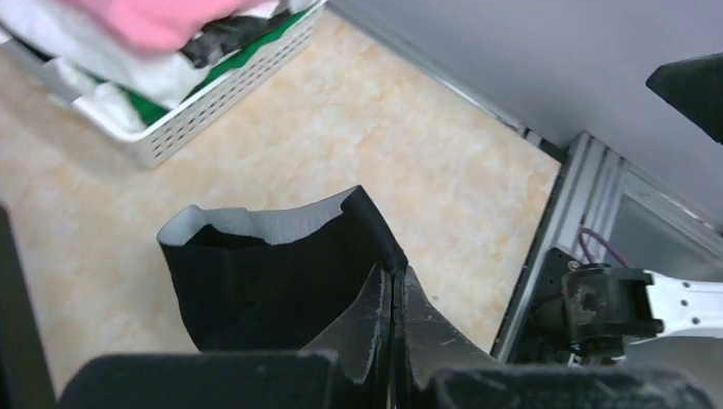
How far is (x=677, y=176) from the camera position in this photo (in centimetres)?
64.4

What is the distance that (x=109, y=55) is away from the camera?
41.6cm

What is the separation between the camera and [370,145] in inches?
22.47

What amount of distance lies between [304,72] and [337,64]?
0.154 feet

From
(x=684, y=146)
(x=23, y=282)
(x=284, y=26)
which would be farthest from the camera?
(x=684, y=146)

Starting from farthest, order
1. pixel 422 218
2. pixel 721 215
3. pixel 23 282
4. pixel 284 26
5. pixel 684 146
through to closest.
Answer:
pixel 721 215
pixel 684 146
pixel 422 218
pixel 284 26
pixel 23 282

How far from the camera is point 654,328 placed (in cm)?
38.3

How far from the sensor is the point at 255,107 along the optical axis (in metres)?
0.55

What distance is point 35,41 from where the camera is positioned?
0.42m

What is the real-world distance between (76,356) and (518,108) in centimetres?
64.6

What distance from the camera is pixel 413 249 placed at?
531 millimetres

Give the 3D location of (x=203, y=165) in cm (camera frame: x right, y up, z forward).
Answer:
(-17.3, 4.2, 50.7)

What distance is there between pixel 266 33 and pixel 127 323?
313mm

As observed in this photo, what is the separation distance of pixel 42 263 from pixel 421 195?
15.66 inches

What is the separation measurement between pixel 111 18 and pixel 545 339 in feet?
1.73

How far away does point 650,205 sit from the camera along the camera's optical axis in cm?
65.2

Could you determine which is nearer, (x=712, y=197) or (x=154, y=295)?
(x=154, y=295)

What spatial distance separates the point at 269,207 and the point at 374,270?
38.5 cm

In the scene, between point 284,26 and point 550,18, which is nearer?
point 284,26

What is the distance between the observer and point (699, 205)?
0.66 metres

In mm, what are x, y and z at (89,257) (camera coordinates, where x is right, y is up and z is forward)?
(-259, -52, 445)

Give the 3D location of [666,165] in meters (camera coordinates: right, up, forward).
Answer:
(0.458, 0.059, 0.640)

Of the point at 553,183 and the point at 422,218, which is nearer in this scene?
the point at 422,218
